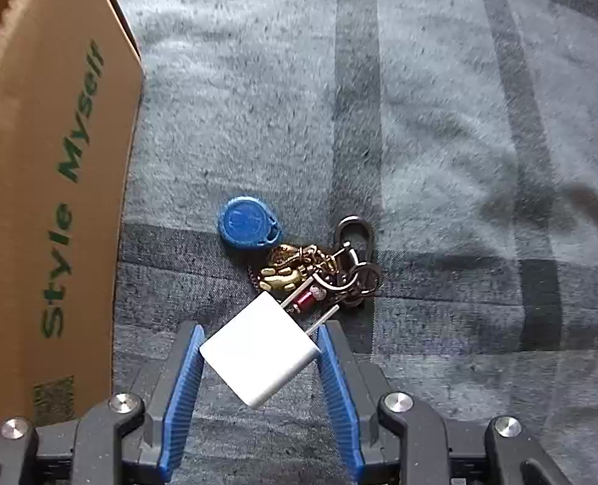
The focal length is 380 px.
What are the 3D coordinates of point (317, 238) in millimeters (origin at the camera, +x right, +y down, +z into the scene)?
(10, -2, 191)

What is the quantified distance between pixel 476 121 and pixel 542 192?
60 millimetres

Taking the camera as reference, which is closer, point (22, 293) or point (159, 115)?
point (22, 293)

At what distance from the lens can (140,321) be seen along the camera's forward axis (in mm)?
177

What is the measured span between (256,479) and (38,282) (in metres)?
0.142

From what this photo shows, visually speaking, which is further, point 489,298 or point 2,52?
point 489,298

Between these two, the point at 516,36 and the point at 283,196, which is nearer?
the point at 283,196

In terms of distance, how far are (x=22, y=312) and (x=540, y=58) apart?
1.120ft

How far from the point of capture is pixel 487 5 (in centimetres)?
22.4

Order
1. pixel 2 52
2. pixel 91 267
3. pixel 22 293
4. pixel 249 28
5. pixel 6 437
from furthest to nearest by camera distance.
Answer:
pixel 249 28 → pixel 91 267 → pixel 22 293 → pixel 2 52 → pixel 6 437

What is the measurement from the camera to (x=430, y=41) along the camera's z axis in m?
0.213

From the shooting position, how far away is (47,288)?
113 millimetres

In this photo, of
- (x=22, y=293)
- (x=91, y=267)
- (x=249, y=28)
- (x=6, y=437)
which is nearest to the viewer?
(x=6, y=437)

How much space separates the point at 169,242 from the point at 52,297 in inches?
2.99

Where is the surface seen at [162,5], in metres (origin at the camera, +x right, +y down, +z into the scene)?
(-0.090, -0.162, 0.207)

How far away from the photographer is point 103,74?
0.471ft

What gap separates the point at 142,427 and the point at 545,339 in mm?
211

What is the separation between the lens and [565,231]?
7.66 inches

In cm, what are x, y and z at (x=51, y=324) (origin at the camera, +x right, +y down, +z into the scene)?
(-9.0, 3.1, 11.4)

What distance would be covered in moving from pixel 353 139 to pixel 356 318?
95mm

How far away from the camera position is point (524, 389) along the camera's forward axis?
0.177 metres

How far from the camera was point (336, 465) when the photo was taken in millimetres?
169

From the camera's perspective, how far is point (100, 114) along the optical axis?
0.484ft
